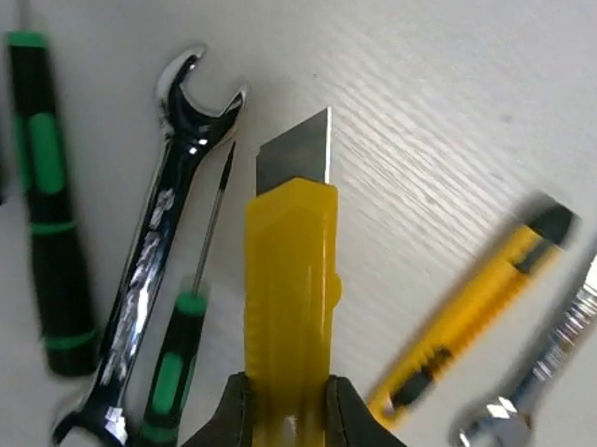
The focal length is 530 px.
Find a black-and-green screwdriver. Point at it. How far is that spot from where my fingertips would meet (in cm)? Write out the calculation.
Where the fingertips would meet: at (291, 387), depth ≈ 14.9 cm
Black-and-green screwdriver: at (59, 272), depth ≈ 15.8 cm
Ahead = object depth - fingertip depth = 15.8 - 14.9 = 0.9 cm
Right of the fingertips ≈ -7.0 cm
Down from the fingertips ≈ -3.3 cm
Total distance = √(ahead² + right² + down²) = √(0.9² + (-7.0)² + (-3.3)²) = 7.8 cm
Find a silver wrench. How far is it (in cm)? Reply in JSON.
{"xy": [491, 434], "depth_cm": 20.4}
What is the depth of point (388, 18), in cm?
14.3
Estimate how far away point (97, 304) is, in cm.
17.2
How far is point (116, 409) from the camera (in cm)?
18.5
